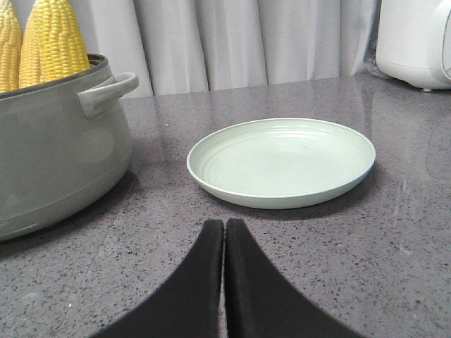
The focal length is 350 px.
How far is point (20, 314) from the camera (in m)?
0.247
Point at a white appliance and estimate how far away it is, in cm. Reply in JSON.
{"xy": [416, 39], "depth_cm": 55.3}
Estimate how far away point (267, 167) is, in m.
0.395
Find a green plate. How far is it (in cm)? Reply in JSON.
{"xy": [282, 160], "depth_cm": 40.4}
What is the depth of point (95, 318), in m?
0.237
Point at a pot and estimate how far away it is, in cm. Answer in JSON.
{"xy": [57, 162], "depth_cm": 30.2}
